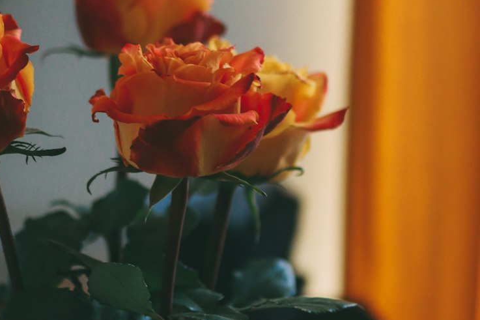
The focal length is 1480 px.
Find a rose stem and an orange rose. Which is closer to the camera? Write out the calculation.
Rose stem: at (14, 270), depth ≈ 59.3 cm
Orange rose: at (186, 107), depth ≈ 53.1 cm
Comparison: 53.1 < 59.3
Closer to the camera: orange rose
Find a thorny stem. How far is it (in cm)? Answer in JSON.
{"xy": [169, 289], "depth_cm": 57.9}
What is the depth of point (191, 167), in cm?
53.2
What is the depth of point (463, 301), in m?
1.126
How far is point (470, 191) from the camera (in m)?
1.103
